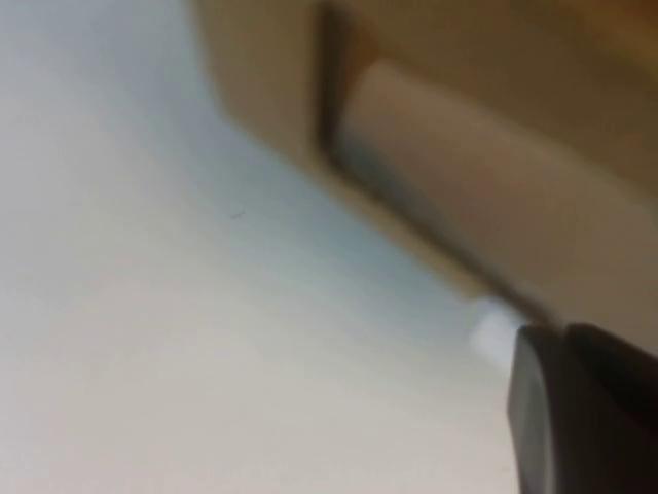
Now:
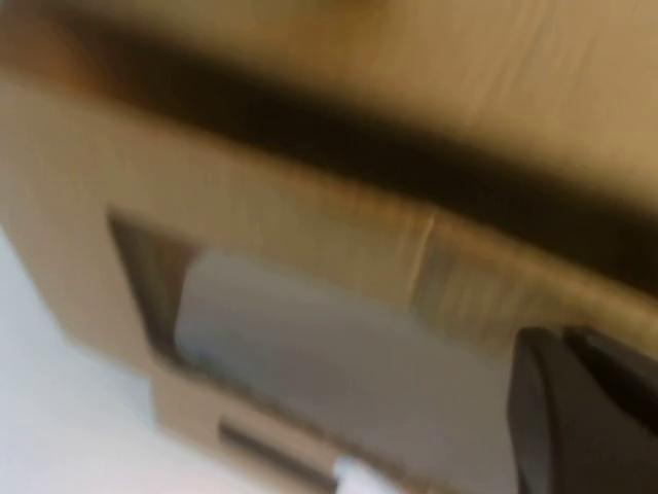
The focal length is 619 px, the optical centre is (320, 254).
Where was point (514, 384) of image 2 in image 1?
on the gripper
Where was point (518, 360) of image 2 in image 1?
on the gripper
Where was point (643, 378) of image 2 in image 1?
on the gripper
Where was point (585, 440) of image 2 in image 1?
on the gripper
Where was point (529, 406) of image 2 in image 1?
on the gripper
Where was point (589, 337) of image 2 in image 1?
on the gripper
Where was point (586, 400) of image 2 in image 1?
on the gripper
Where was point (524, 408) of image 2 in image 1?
on the gripper
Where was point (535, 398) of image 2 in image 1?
on the gripper
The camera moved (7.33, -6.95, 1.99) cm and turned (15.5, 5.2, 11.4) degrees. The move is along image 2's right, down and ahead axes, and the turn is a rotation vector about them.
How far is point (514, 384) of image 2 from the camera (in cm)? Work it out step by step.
Same point in image 1: it moves with the camera, so can't triangulate
Depth by eye ≈ 11.7 cm
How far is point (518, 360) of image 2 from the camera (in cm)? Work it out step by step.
Same point in image 1: it moves with the camera, so can't triangulate
Depth by eye ≈ 11.3 cm
